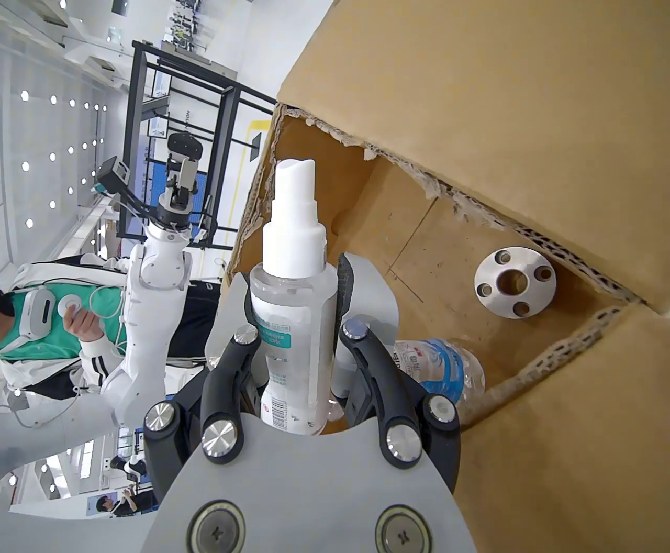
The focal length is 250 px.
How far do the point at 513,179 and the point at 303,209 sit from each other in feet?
0.242

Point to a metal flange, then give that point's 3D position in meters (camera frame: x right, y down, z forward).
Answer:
[514,281], at (0.158, 0.008, 0.196)

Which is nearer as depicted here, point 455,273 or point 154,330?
point 455,273

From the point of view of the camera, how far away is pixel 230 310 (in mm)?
103

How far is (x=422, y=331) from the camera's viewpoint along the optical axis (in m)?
0.283

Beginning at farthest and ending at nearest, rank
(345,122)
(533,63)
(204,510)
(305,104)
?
(305,104) > (345,122) > (533,63) > (204,510)

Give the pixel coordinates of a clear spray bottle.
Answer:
[292,292]

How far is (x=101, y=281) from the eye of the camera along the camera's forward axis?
0.793m

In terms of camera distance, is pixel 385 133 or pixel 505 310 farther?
pixel 505 310

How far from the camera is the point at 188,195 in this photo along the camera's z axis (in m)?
0.404

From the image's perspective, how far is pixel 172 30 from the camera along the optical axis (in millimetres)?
3898

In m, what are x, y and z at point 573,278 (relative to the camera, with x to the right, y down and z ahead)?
(0.194, 0.005, 0.176)

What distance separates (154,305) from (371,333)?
0.536 meters

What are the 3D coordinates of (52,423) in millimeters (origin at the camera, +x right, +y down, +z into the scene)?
(-454, 256, 394)

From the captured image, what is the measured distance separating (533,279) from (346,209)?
23.1cm

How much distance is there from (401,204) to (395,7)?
212 mm

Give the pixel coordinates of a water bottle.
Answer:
[444,366]

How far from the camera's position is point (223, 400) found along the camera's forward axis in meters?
0.067

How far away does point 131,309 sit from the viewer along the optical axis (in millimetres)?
476

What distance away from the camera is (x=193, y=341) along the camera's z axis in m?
0.917
